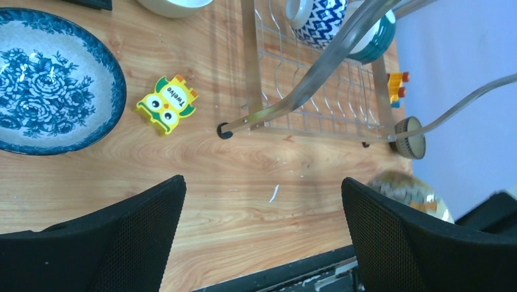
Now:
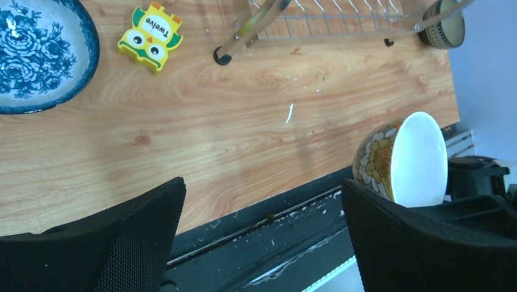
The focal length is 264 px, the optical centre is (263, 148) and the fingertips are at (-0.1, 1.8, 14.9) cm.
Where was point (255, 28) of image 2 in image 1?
[264, 118]
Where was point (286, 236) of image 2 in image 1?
out of view
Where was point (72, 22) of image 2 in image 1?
[105, 80]
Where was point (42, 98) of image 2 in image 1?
[51, 141]
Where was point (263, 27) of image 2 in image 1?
[271, 118]
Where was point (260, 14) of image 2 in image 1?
[273, 109]
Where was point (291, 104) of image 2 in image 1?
[277, 185]
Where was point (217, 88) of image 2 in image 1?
[214, 159]
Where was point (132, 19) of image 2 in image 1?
[156, 85]
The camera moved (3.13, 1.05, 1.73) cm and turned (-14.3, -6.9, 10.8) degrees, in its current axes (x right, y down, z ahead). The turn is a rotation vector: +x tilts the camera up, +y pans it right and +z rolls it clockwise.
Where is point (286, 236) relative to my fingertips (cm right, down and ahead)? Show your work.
In image 1: out of view, so can't triangulate
Depth by eye: about 38.2 cm
Right of the camera = (x - centre x) * depth / focal length = (286 - 263) * 38.2 / 264 = 3.3 cm
Down from the camera = (y - centre y) * depth / focal length = (236 - 148) * 38.2 / 264 = 12.7 cm
Offset = (right, down, depth) - fingertips = (3.3, 12.7, 38.2) - (-0.1, 1.8, 14.9) = (3.4, 10.9, 23.3) cm
If I closed now, would that point be between the fingertips? no
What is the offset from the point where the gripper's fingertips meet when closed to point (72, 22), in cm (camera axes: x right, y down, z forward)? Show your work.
In image 1: (105, 80)
Lens distortion: small
With the camera's turn undone = (105, 80) rotated by (14.3, 6.9, -10.8) degrees = (118, 41)
Disparity in x = 118 - 72 = 46 px
Pixels from centre = 118 - 263 = -145 px
Depth = (focal length * move right - pixels from centre * move ahead) / disparity = (264 * 3.13 - (-145) * 1.73) / 46 = (826.32 - (-250.85)) / 46 = 1077.17 / 46 = 23.4 cm
Right of the camera: about -17.1 cm
Down from the camera: about -11.4 cm
Offset = (right, down, depth) - fingertips = (-17.1, -11.4, 23.4) - (-0.1, 1.8, 14.9) = (-17.0, -13.2, 8.5) cm
If I closed now, would that point be between the fingertips? no
